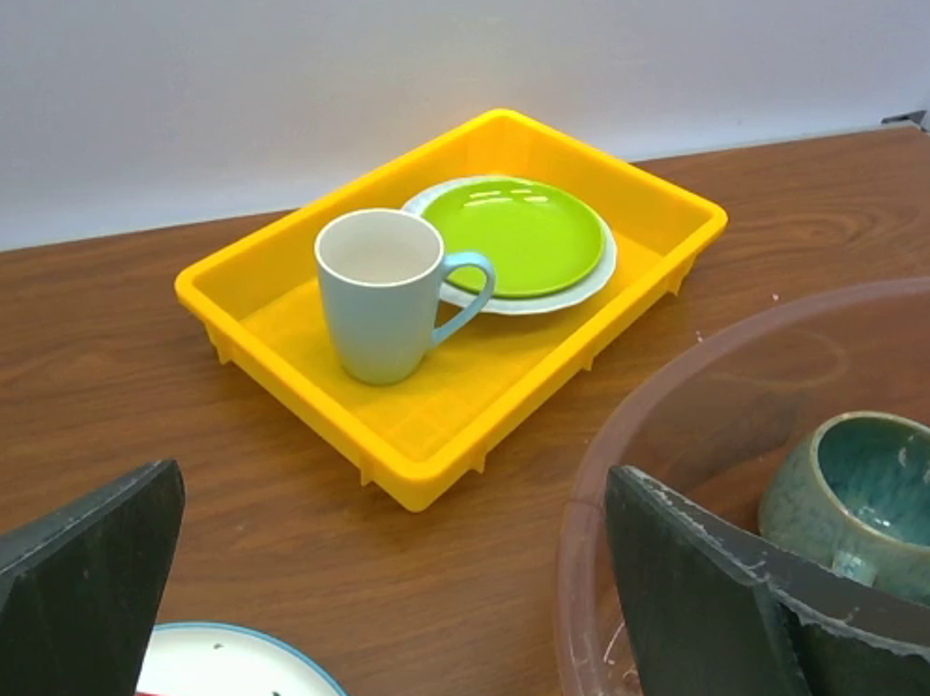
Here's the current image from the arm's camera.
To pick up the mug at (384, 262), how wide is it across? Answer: about 4.4 inches
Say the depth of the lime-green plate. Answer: about 23.3 inches
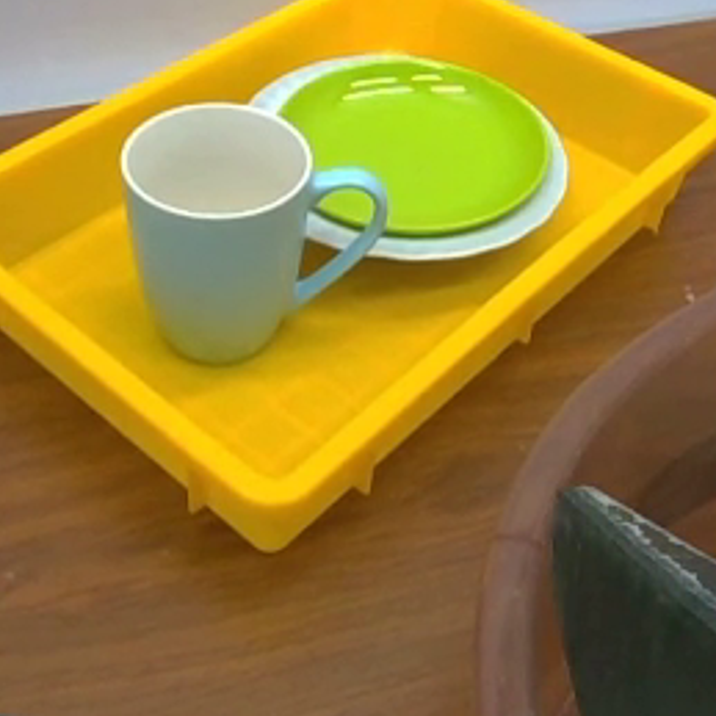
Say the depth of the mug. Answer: about 19.7 inches
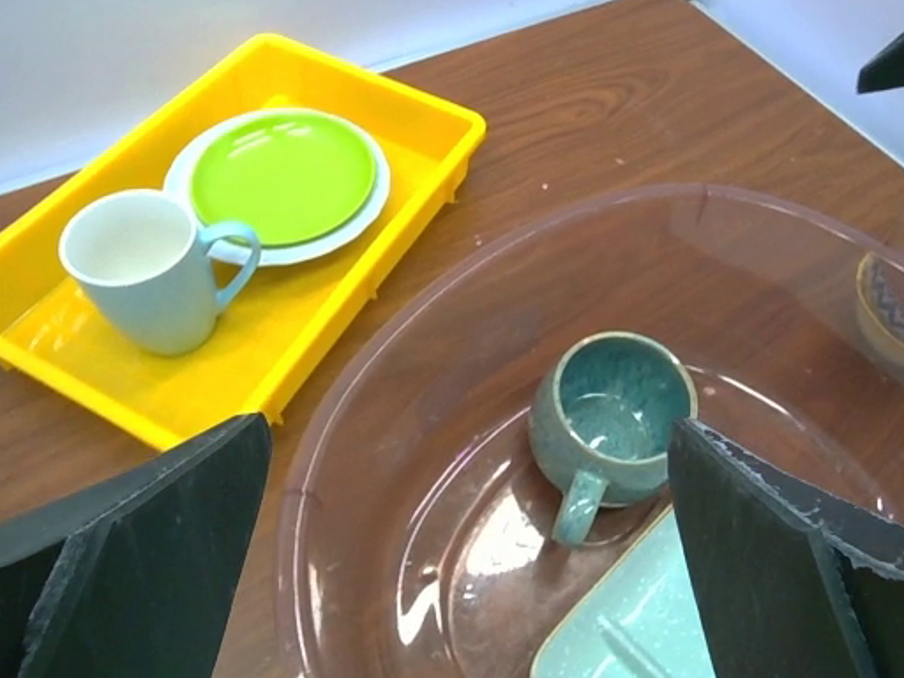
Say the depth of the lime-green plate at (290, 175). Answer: about 22.7 inches
